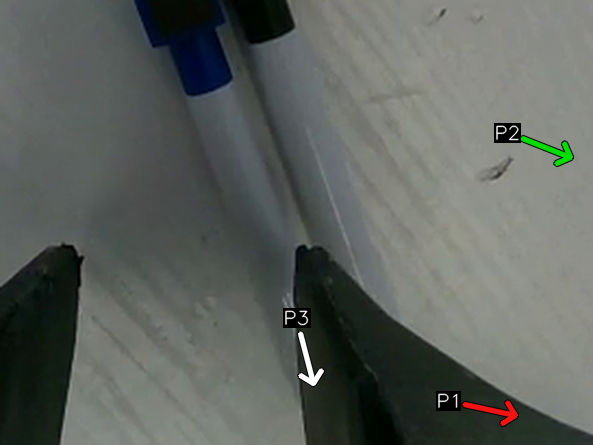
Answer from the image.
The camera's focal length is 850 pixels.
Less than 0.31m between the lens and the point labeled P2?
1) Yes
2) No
1
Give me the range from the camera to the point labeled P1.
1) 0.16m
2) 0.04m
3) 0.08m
3
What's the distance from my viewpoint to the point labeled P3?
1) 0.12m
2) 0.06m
1
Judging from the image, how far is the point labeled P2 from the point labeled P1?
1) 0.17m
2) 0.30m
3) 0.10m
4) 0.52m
3
